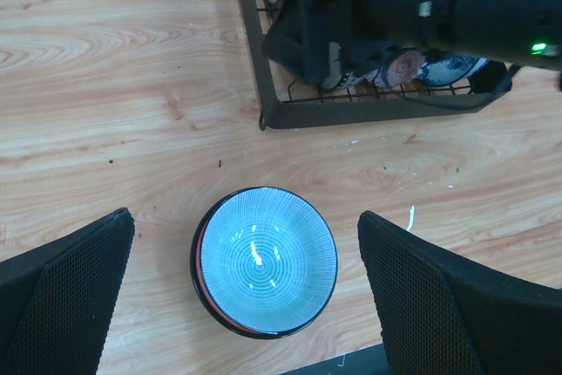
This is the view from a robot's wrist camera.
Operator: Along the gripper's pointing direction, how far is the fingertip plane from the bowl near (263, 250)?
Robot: Something like 0.071 m.
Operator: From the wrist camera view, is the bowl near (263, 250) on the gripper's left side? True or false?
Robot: false
